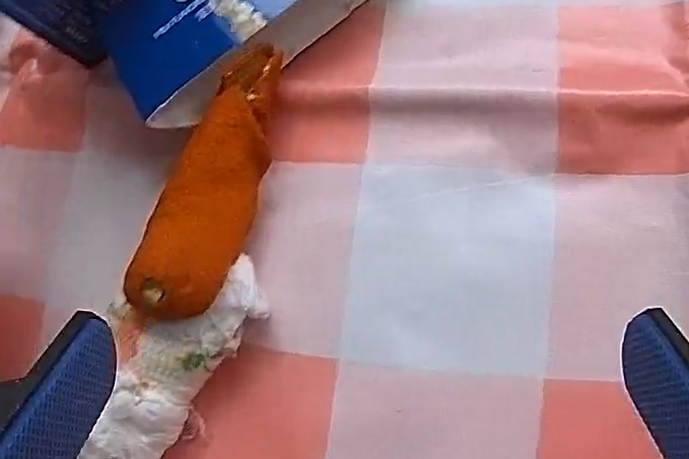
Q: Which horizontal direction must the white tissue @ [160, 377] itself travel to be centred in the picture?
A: Right.
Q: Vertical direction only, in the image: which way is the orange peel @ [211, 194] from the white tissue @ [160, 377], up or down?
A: Up.
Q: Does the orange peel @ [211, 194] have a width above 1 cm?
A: Yes.
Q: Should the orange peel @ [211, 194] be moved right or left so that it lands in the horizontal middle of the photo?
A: Right.
